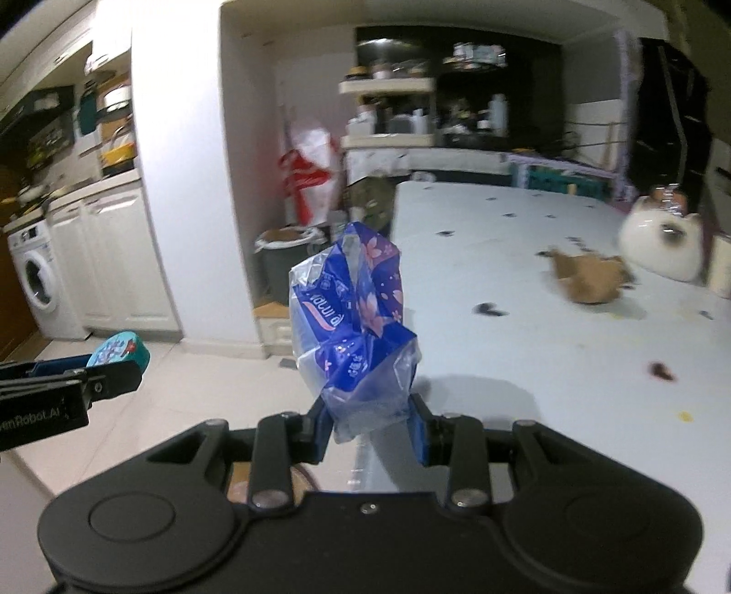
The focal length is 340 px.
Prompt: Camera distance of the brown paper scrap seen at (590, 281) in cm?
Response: around 32.9 centimetres

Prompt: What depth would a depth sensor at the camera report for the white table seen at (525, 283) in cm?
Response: around 38.8 centimetres

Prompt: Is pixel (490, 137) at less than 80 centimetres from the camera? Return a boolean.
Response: false

